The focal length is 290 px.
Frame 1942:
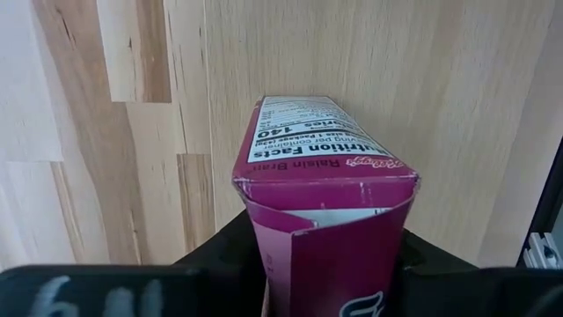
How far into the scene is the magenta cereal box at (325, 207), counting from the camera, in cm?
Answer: 5.4
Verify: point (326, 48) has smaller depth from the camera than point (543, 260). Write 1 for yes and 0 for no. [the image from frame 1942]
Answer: 1
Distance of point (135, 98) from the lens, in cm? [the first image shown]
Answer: 20.9
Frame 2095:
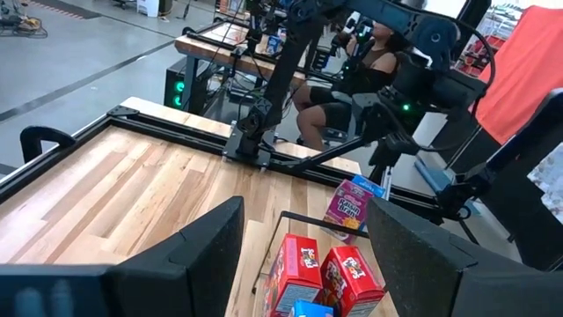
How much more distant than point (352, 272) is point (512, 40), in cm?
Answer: 254.4
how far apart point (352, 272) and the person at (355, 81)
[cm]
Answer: 175.5
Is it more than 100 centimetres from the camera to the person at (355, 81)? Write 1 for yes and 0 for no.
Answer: 1
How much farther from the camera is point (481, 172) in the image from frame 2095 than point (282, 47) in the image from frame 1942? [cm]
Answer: 60.0
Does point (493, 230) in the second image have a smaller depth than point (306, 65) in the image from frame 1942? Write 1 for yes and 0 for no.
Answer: 0
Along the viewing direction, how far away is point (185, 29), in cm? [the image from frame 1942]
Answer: 19.5
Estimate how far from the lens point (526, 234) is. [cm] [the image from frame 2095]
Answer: 218.6
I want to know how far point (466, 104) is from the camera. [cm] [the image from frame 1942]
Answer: 17.9
